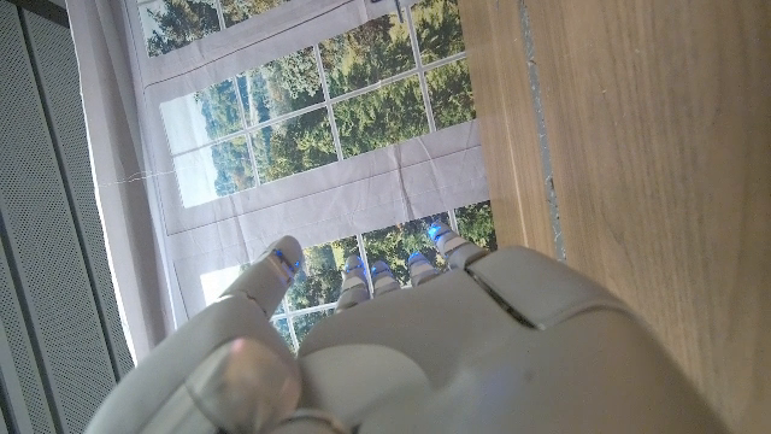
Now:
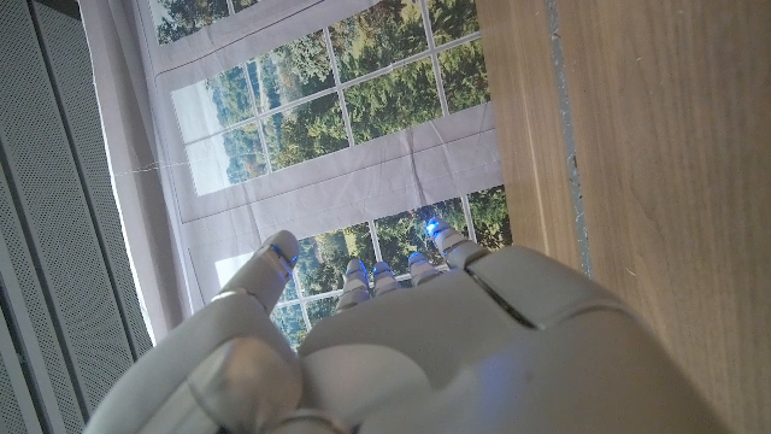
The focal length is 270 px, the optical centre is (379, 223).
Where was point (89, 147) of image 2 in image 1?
[76, 156]
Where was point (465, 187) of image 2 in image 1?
[452, 202]
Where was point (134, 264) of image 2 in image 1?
[116, 277]
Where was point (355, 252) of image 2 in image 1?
[343, 266]
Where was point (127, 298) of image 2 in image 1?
[108, 311]
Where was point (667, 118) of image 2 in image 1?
[631, 149]
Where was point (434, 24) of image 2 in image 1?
[421, 44]
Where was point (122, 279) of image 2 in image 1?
[104, 292]
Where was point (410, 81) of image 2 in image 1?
[398, 98]
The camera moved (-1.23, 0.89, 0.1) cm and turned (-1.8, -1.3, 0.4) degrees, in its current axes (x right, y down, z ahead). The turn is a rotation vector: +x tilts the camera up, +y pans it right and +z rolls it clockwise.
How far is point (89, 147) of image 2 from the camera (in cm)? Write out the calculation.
In image 1: (76, 156)
Lens distortion: small
With the camera's turn undone = (76, 156) rotated by (1.8, 1.3, -0.4) degrees = (87, 151)
Disparity in y = 151 - 147 = 4 px, too small to triangulate
Depth by eye ≈ 113.7 cm
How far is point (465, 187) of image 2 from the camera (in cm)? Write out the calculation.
In image 1: (452, 202)
Lens distortion: small
With the camera's turn undone = (452, 202) rotated by (1.8, 1.3, -0.4) degrees = (459, 193)
Disparity in x = 459 - 465 = -6 px, too small to triangulate
Depth by eye ≈ 53.5 cm
